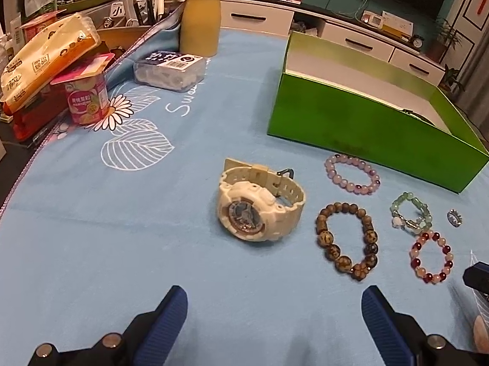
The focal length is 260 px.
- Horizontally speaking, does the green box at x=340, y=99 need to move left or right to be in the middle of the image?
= left
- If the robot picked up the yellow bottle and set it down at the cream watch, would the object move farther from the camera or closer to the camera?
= closer
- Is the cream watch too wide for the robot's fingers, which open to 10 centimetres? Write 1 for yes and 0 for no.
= 0
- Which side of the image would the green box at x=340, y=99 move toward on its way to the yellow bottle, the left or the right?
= left
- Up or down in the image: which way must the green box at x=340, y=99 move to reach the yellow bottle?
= up
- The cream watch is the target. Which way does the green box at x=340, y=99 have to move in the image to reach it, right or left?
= left
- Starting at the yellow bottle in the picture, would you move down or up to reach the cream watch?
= down
